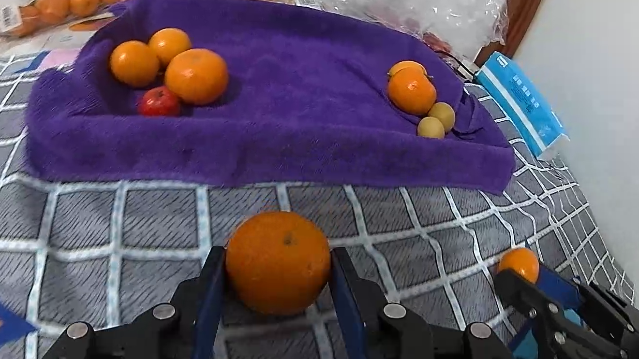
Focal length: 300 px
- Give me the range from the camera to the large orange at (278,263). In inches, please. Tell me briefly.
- Roughly 4.0 inches.
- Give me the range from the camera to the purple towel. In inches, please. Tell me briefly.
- Roughly 8.3 inches.
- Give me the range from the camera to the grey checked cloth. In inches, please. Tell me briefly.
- Roughly 4.5 inches.
